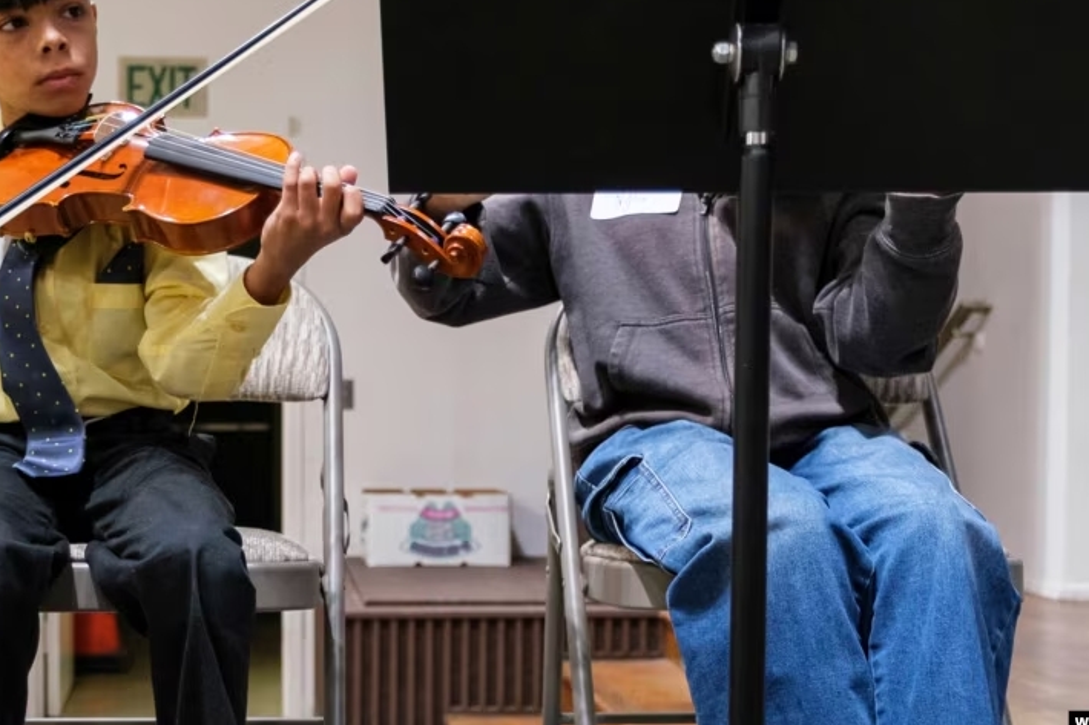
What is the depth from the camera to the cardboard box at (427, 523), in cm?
364.3
